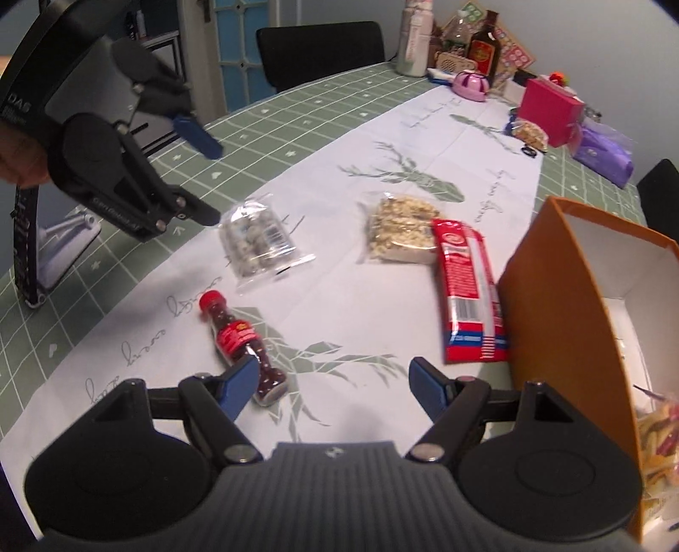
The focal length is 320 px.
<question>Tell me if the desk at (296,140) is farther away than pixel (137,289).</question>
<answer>Yes</answer>
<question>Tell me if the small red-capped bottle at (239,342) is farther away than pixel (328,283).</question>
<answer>No</answer>
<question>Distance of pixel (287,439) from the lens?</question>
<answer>0.195m or so.</answer>
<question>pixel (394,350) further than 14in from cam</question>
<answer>No</answer>
